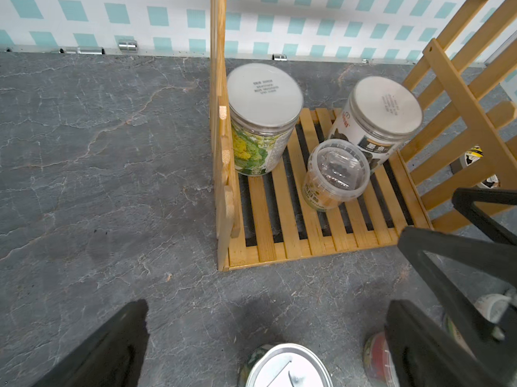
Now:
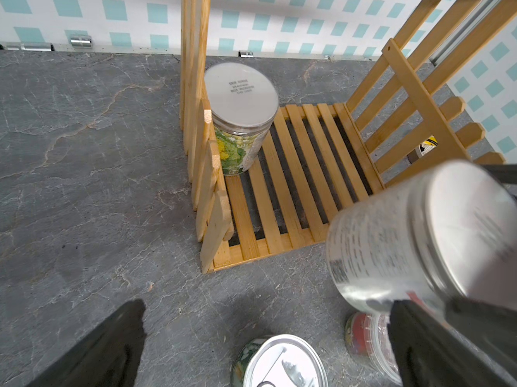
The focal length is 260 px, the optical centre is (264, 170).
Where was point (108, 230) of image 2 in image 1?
[135, 219]
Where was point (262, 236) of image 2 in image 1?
[280, 240]
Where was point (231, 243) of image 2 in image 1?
[249, 244]
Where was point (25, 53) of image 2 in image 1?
[80, 56]
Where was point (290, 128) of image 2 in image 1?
[318, 132]
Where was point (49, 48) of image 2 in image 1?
[100, 52]
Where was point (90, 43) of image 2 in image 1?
[135, 48]
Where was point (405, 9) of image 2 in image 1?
[455, 9]
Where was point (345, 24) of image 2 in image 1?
[387, 27]
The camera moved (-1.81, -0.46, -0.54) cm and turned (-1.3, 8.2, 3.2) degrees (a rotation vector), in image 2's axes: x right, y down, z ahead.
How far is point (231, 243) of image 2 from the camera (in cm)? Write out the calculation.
Same point in image 1: (249, 244)
Lens distortion: small
With the camera's turn undone = (249, 244) rotated by (1.3, -8.2, -3.2) degrees = (215, 241)
Disparity in x = 215 - 231 = -16 px
Pixels from centre = 215 - 264 = -49 px
Depth = (focal length × move right - pixels from centre × move ahead) / disparity = (260 × (-1.81) - (-49) × (-0.54)) / (-16) = (-470.6 - 26.46) / (-16) = -497.06 / (-16) = 31.1 cm
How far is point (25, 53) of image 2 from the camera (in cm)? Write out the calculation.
Same point in image 1: (80, 56)
Lens distortion: small, but non-square pixels can throw off triangulation
Depth by eye ≈ 35.6 cm
